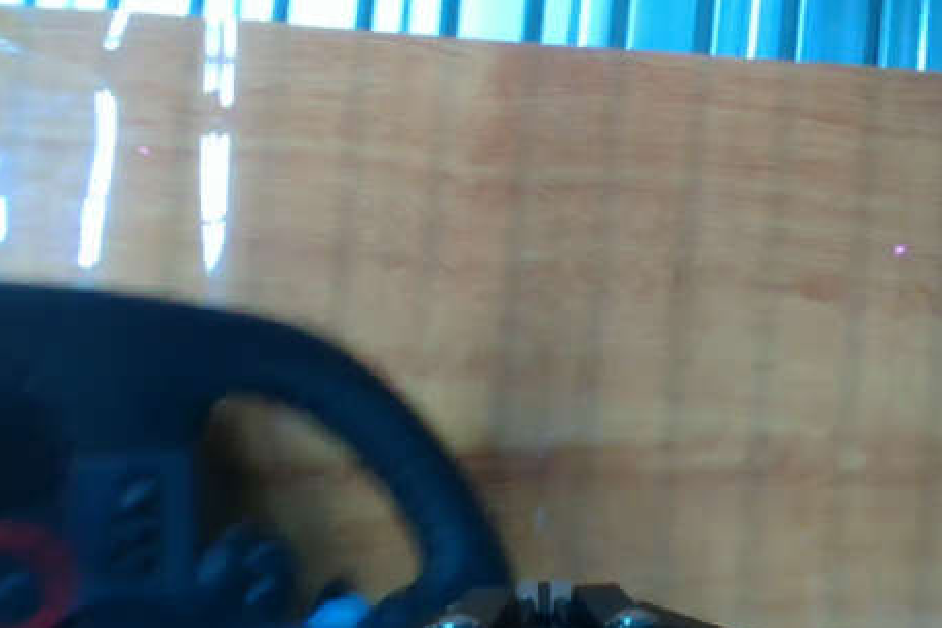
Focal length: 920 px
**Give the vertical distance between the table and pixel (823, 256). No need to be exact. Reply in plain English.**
Its height is 0 centimeters.

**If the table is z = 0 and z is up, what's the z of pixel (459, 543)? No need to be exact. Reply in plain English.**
Its height is 9 centimeters.

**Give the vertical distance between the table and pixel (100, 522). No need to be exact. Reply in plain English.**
Its height is 15 centimeters.

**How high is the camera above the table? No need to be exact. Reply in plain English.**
The camera is at 43 centimeters.

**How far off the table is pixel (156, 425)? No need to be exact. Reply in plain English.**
It's 14 centimeters up.

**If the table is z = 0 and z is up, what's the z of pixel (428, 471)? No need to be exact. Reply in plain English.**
Its height is 9 centimeters.

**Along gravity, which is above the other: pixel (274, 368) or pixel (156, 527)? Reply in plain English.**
Pixel (156, 527) is higher.

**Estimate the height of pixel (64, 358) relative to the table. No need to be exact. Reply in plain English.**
Its height is 16 centimeters.

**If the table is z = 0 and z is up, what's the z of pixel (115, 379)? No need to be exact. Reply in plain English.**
It's 15 centimeters up.

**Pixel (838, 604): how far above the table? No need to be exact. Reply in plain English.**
Its height is 0 centimeters.

